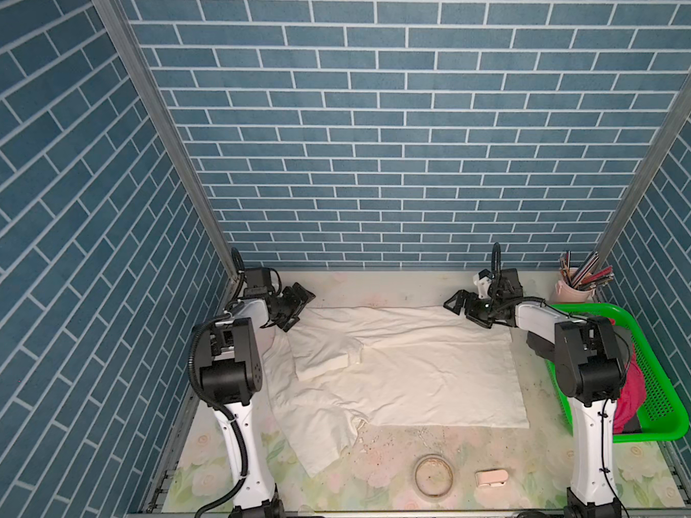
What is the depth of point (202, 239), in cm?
108.4
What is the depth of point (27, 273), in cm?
57.0
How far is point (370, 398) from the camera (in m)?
0.94
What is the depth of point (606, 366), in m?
0.62
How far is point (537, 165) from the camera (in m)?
0.99
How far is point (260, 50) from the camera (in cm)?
78.8
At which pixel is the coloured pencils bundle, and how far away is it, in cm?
(585, 274), 107.1 cm
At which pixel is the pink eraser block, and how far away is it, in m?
(484, 477), 0.808 m
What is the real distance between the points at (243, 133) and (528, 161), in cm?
72.4
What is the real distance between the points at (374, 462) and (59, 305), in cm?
65.8
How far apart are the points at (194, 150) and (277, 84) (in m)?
0.29
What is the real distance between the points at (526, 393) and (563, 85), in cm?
72.8
